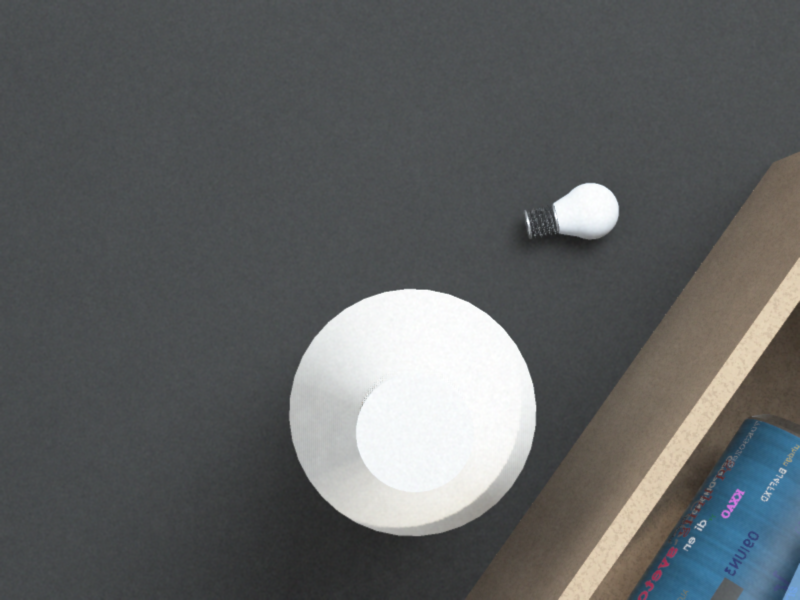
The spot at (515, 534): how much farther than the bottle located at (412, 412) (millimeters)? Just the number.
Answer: 286
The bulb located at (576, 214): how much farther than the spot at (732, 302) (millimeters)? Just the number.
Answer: 132
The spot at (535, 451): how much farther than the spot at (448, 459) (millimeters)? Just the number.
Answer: 301
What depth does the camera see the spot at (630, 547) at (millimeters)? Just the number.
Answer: 838
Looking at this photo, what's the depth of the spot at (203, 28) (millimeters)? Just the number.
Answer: 842
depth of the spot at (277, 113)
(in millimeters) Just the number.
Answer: 842
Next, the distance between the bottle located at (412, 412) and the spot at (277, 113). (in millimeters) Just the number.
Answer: 323
